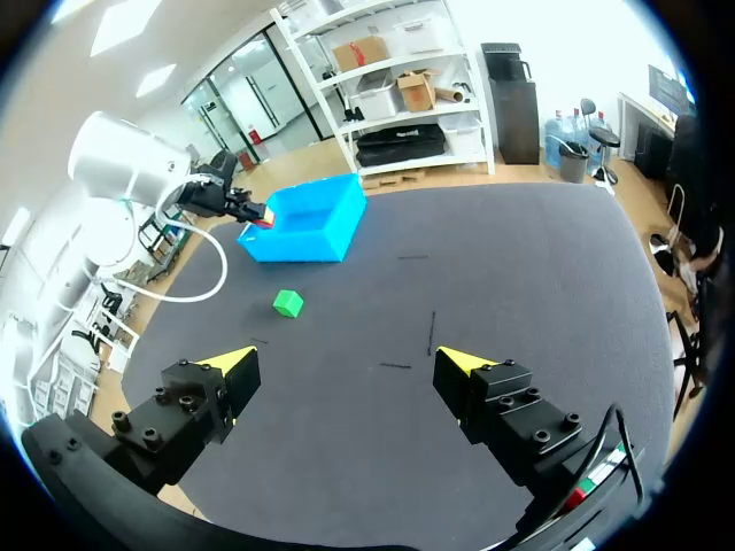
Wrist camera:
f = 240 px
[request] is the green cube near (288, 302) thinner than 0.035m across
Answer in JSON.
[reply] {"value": false}
